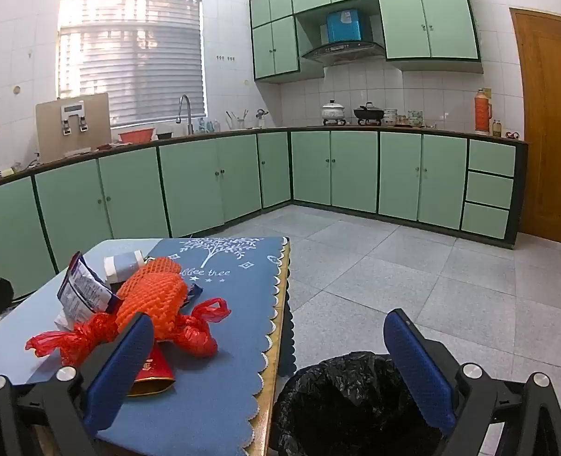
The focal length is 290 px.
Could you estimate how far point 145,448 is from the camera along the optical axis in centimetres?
19.4

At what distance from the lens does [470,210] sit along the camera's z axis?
1773mm

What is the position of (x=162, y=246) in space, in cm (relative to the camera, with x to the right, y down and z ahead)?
(-30.9, 4.7, 69.8)

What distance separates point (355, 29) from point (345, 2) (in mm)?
292

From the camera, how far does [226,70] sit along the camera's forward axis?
2.63 meters

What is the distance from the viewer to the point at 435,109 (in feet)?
7.09

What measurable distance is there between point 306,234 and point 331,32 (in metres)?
2.00

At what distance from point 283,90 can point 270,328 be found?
3365 millimetres

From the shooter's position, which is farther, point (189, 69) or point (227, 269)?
point (189, 69)

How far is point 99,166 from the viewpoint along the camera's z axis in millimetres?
1479

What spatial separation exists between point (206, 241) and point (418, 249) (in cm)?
154.6

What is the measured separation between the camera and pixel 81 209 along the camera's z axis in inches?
56.56

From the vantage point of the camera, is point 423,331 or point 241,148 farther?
point 241,148

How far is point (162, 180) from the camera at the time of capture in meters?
1.84

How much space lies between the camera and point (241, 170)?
2369 millimetres

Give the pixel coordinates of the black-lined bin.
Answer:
(352, 429)

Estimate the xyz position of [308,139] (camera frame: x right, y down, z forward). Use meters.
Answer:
(0.269, -0.832, 2.598)

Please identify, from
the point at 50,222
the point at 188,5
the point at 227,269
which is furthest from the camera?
the point at 188,5
